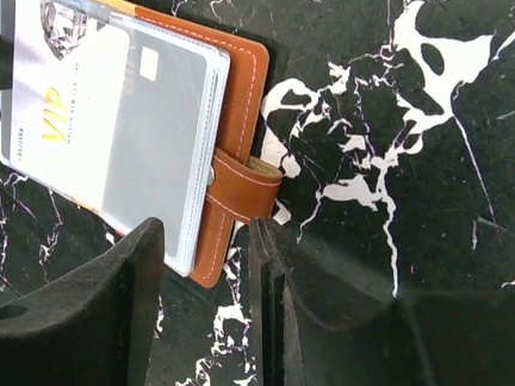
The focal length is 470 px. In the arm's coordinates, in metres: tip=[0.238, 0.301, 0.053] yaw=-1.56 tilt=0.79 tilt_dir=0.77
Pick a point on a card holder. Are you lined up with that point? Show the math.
Card holder: at (242, 192)
Where the gripper would land if lowered straight down: (249, 198)
Error right in the picture ~ -0.003 m
Error up in the picture ~ 0.002 m
Picture right, in the arm's axes = (cos(yaw), sin(yaw)) = (cos(-1.56), sin(-1.56)) = (0.011, -1.000)
Picture up, in the arm's axes = (-sin(yaw), cos(yaw)) = (1.000, 0.011)
Move = error right * picture right + error up * picture up = -0.003 * (0.011, -1.000) + 0.002 * (1.000, 0.011) = (0.002, 0.003) m
Target = tip + move = (0.238, 0.301) + (0.002, 0.003) = (0.240, 0.304) m
Distance to move = sqrt(0.002**2 + 0.003**2) = 0.004 m
Lined up (within 0.02 m)? 0.004 < 0.02, so yes
